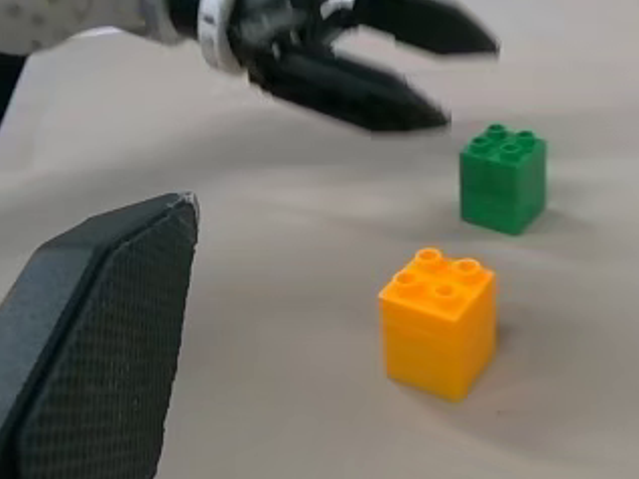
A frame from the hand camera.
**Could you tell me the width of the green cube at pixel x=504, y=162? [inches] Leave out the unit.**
1.6

